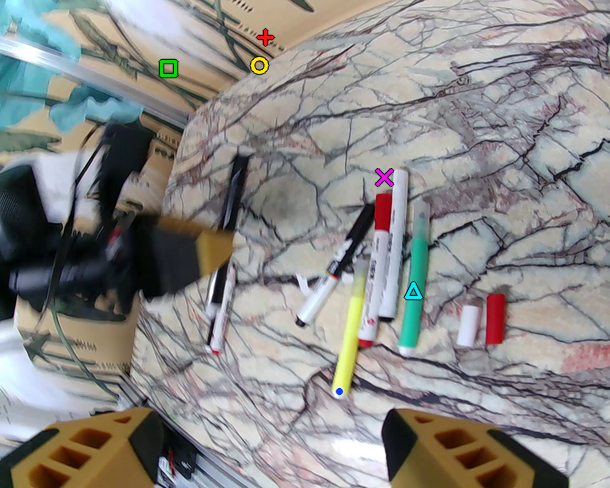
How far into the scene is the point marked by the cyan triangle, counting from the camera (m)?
About 0.247 m.
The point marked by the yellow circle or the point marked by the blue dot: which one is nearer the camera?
Pretty sure it's the point marked by the blue dot.
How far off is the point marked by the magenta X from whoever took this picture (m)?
I'd estimate 0.312 m.
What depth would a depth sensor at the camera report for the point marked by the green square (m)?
The point marked by the green square sits about 0.653 m away.
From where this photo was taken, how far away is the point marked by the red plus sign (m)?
The camera is 0.533 m from the point marked by the red plus sign.
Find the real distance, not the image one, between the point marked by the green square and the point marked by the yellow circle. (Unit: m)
Best guess: 0.228 m.
